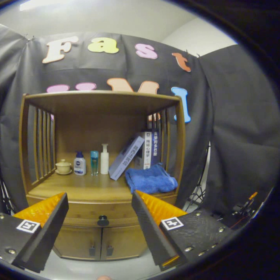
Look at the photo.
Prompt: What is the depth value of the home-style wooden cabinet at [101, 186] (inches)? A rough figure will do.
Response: I'd say 18 inches.

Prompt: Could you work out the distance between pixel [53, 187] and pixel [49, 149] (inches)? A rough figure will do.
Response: roughly 10 inches

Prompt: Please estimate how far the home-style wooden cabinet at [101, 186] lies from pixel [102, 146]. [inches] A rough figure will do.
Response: About 12 inches, straight-line.

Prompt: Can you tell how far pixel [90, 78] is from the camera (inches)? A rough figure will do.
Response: It's about 28 inches away.

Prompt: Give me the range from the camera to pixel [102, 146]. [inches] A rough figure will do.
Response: 27 inches, roughly.

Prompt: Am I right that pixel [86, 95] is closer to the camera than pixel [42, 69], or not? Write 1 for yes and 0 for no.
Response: 1

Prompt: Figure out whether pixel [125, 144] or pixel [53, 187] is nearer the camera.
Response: Should be pixel [53, 187].

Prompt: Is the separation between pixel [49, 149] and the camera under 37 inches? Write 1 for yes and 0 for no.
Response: 1

